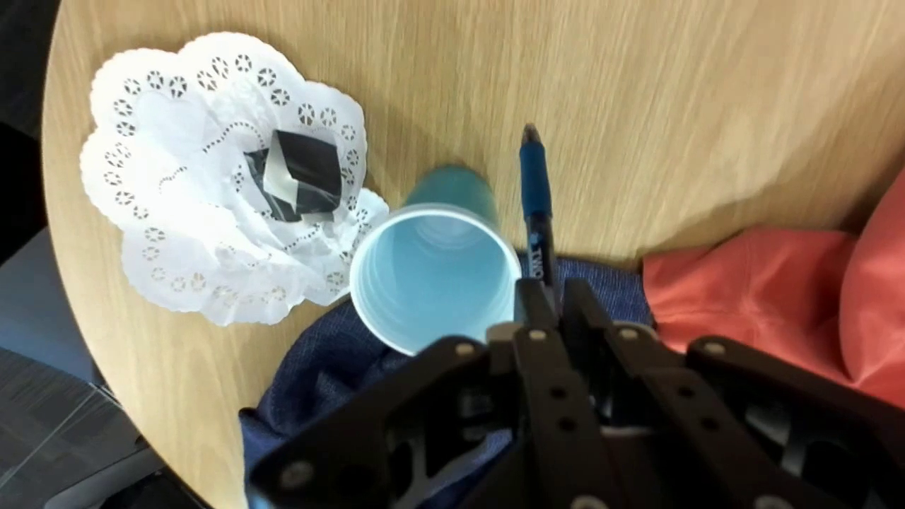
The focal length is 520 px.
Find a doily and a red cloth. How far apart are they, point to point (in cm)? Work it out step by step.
Doily: pixel (176, 225), depth ≈ 39.9 cm
Red cloth: pixel (763, 290), depth ≈ 37.9 cm
Offset across the image ≈ 44.2 cm
Depth offset = 39.9 - 37.9 = 2.0 cm
Total distance = √(offset across the image² + depth offset²) = √(44.2² + 2.0²) = 44.2 cm
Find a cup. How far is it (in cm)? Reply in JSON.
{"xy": [459, 190], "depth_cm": 32.0}
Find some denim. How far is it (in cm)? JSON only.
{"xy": [324, 381], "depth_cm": 41.1}
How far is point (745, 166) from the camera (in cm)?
37.3
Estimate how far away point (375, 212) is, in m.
0.386
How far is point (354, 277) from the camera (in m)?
0.279
